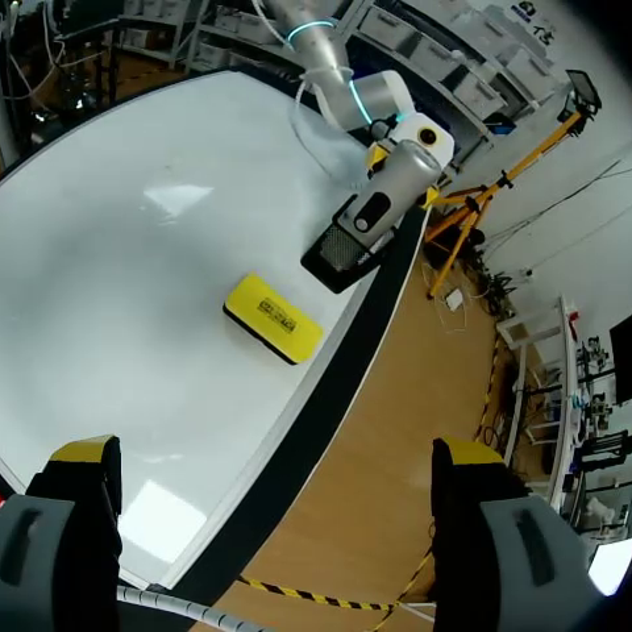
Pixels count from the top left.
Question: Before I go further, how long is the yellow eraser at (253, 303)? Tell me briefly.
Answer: From one end to the other, the yellow eraser at (253, 303) is roughly 11 centimetres.

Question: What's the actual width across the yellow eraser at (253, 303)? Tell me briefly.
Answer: The yellow eraser at (253, 303) has a width of 5 centimetres.

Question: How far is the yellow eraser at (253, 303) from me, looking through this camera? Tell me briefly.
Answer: The distance from the camera to the yellow eraser at (253, 303) is 30 centimetres.

